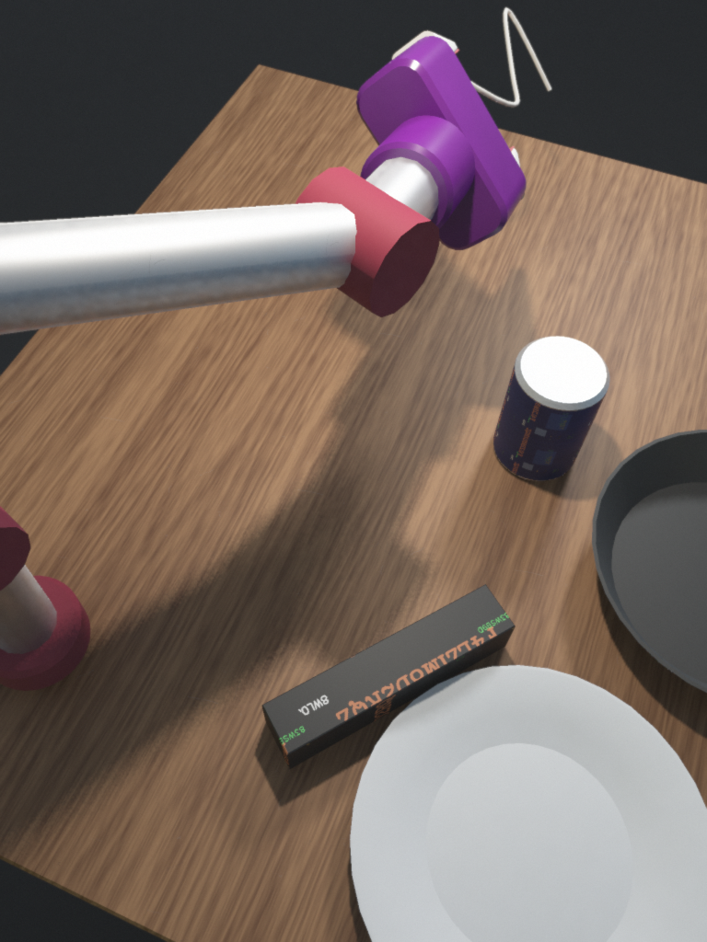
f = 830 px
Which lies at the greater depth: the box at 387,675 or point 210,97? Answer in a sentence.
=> Of the box at 387,675 and point 210,97, the one farther from the camera is point 210,97.
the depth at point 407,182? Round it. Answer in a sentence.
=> The depth of point 407,182 is 49 cm.
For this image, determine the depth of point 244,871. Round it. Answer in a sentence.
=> In this image, the depth of point 244,871 is roughly 55 cm.
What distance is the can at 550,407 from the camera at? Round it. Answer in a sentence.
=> Relative to the camera, the can at 550,407 sits at a depth of 63 cm.
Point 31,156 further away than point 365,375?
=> Yes.
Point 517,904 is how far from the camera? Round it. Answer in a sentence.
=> Along the camera's viewing axis, point 517,904 is 54 cm out.
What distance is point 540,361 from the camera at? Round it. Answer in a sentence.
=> The camera is separated from point 540,361 by 65 cm.
